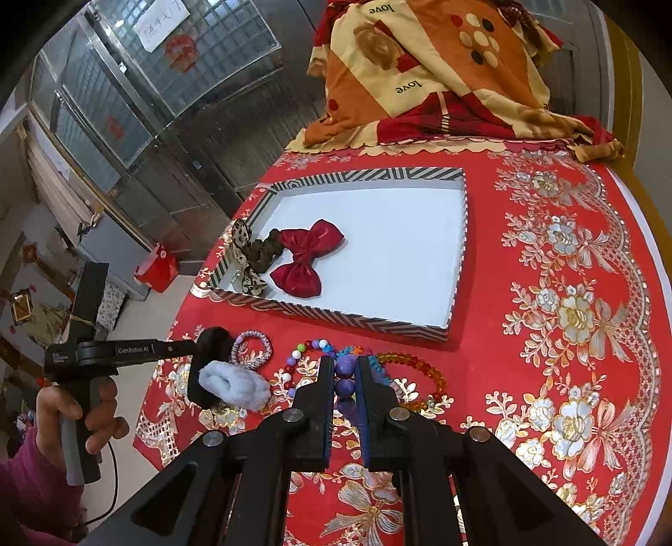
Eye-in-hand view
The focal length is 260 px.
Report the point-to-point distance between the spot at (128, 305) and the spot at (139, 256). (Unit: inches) Roughly 30.3 inches.
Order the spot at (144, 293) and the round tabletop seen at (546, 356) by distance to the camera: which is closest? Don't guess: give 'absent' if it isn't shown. The round tabletop seen at (546, 356).
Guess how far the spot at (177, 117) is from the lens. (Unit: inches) Roughly 30.5 inches.
